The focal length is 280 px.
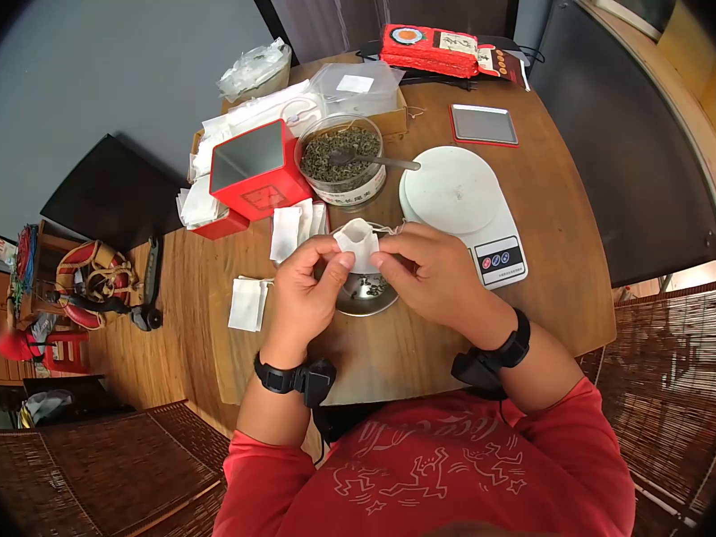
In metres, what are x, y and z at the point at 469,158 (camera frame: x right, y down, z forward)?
(0.162, -0.161, 0.356)

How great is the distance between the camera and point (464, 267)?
253 millimetres

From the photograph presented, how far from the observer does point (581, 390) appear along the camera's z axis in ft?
0.771

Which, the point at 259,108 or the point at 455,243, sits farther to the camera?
the point at 259,108

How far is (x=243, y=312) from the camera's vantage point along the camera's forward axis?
400 millimetres

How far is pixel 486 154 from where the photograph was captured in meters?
0.392

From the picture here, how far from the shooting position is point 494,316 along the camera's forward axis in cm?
25.8

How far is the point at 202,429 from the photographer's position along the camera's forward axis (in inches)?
38.26

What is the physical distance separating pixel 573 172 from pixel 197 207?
629mm

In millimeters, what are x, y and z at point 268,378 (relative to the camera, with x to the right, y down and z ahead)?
(-103, 128, 290)

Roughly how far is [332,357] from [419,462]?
0.193 meters

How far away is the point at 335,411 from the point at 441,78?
690 mm

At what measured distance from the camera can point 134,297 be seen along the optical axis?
4.330ft

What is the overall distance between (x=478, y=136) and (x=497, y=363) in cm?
35.3

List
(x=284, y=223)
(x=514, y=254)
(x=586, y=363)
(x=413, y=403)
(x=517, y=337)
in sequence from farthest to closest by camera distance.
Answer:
(x=586, y=363), (x=413, y=403), (x=284, y=223), (x=514, y=254), (x=517, y=337)

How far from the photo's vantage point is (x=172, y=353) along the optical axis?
120.1 centimetres

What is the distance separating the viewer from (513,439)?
261mm

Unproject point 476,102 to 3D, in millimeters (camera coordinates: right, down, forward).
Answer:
(222, -309, 410)

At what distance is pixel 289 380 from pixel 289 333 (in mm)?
66

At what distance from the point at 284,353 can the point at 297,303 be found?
64 millimetres

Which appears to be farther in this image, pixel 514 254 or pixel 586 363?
pixel 586 363

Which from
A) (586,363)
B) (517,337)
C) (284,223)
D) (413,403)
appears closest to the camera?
(517,337)

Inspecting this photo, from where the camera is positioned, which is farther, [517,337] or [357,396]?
[357,396]
